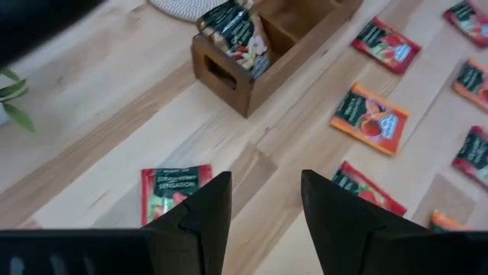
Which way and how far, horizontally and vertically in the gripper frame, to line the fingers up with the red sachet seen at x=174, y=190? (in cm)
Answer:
left 7 cm, down 6 cm
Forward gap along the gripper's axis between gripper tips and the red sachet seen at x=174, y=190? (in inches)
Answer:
about 4 in
